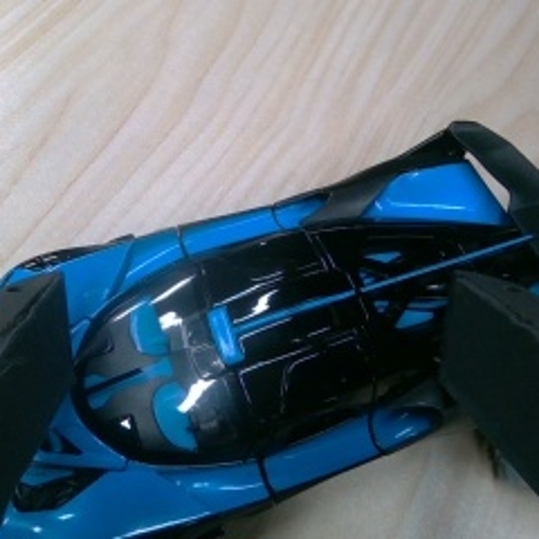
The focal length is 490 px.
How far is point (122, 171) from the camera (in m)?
0.150
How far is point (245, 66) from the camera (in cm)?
17.1
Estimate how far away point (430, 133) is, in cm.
16.4
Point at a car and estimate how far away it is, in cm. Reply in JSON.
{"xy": [257, 315], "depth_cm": 9.7}
